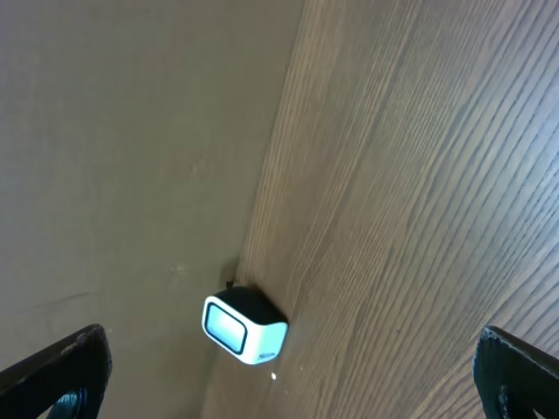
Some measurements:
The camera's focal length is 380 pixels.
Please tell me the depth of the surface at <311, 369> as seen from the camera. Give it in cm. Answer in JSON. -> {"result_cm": 57.8}
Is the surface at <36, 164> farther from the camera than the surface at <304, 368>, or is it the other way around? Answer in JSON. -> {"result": "surface at <304, 368>"}
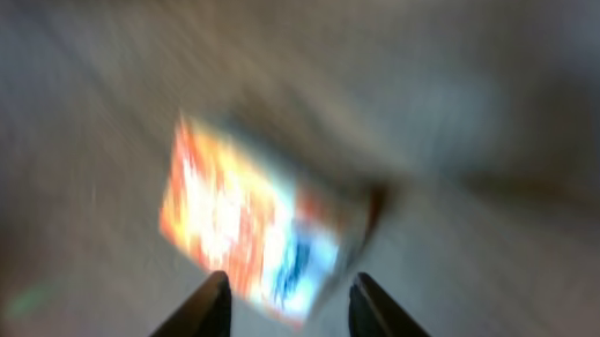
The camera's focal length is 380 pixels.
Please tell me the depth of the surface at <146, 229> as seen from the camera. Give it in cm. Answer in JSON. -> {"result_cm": 20.4}
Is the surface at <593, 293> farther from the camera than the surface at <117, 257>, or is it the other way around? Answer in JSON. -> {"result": "surface at <117, 257>"}
